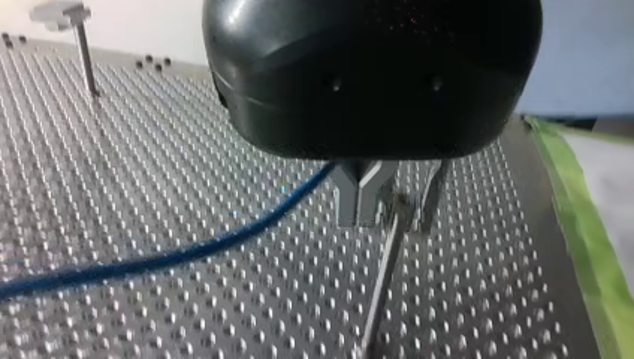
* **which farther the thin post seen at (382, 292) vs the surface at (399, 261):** The surface at (399, 261)
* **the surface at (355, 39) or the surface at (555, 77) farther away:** The surface at (555, 77)
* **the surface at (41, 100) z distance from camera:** 546 millimetres
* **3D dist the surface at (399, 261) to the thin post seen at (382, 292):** 108 millimetres
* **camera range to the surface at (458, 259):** 376 millimetres
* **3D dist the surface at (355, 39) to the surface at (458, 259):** 326 millimetres
